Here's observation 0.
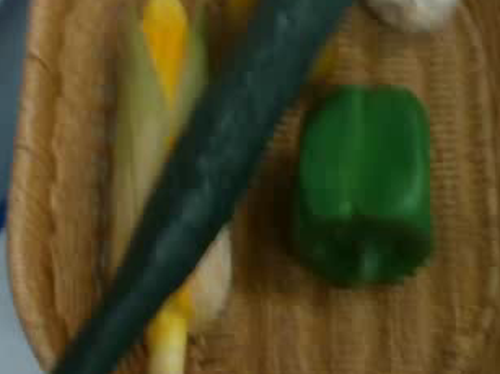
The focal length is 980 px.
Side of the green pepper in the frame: right.
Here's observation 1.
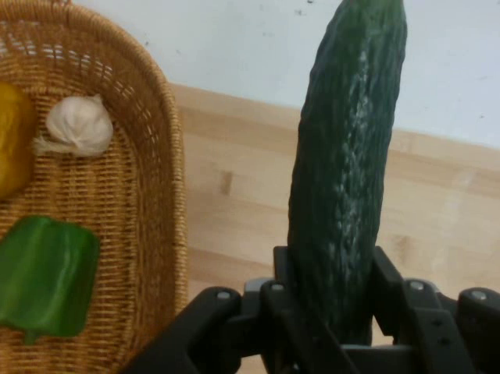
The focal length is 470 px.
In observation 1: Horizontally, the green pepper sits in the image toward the left.
